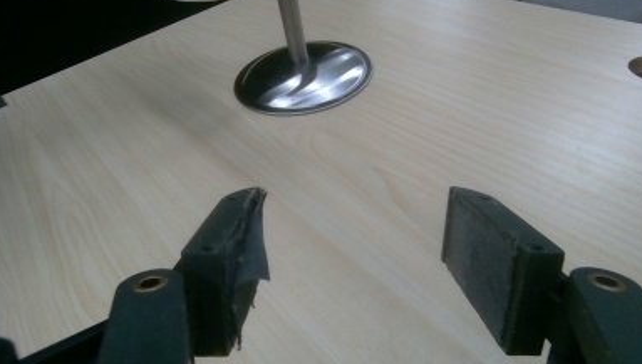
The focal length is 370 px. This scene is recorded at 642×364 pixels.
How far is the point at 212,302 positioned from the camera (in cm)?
7.1

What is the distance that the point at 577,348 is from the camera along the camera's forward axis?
0.062 meters

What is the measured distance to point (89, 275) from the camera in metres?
0.241

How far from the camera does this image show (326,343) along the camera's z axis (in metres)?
0.191

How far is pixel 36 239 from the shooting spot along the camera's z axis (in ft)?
0.887

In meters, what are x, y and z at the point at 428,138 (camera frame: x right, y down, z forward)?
(0.086, -0.035, 0.293)

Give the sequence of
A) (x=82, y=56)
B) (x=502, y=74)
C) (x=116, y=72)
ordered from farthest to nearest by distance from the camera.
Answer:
1. (x=82, y=56)
2. (x=116, y=72)
3. (x=502, y=74)

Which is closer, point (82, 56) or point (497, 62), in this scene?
point (497, 62)

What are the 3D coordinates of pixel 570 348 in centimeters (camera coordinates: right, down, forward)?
(4.5, 3.0, 6.4)

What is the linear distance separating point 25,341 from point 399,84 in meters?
0.342

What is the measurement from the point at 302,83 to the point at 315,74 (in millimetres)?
18

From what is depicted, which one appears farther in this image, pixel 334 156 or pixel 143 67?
pixel 143 67

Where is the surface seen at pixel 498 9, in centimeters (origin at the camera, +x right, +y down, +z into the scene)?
(21.3, -20.7, 43.8)

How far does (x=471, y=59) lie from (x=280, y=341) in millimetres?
322

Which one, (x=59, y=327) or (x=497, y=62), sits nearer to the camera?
(x=59, y=327)

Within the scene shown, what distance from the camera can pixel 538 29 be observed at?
15.47 inches

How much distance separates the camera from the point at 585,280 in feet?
0.215

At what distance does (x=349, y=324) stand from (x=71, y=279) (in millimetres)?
188

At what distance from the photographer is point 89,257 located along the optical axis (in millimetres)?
252

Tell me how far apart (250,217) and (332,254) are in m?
0.147

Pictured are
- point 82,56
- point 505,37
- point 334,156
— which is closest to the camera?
point 334,156

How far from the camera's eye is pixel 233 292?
0.074m

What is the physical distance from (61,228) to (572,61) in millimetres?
465
